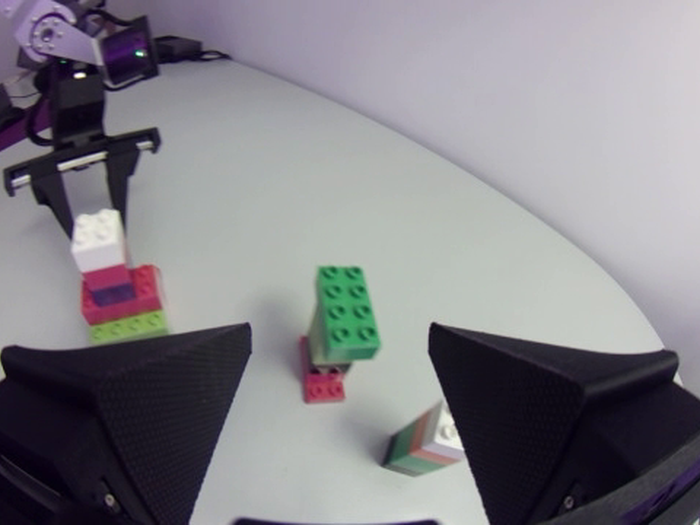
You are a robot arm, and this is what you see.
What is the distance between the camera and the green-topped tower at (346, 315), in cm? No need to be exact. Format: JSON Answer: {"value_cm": 20}
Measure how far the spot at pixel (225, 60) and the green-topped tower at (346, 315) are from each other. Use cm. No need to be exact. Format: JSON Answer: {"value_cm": 102}
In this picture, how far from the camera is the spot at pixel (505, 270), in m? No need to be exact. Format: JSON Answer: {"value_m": 0.44}
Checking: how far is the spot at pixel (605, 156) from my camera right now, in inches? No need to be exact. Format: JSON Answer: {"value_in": 18}
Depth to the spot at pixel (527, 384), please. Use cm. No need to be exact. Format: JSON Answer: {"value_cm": 6}
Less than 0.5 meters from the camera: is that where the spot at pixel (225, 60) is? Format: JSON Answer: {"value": false}
